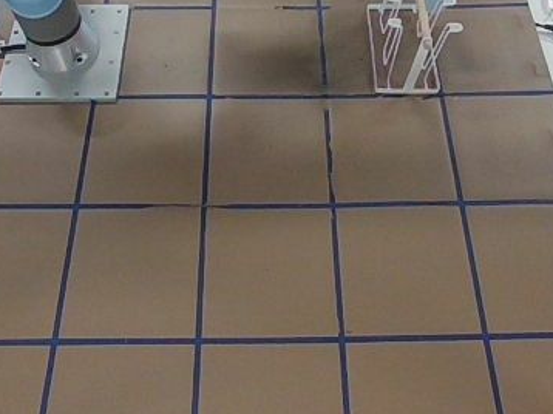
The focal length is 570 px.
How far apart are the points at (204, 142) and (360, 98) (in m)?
0.334
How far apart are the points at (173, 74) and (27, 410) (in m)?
0.663
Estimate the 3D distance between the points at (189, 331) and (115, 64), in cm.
57.5
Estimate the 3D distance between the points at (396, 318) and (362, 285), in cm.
7.7
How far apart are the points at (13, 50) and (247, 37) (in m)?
0.506
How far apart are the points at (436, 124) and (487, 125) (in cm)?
10.1
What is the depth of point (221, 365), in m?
0.929
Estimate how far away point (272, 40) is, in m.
1.258
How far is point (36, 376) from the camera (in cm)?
92.1
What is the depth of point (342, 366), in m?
0.925
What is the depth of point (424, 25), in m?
1.047
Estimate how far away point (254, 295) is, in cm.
98.3
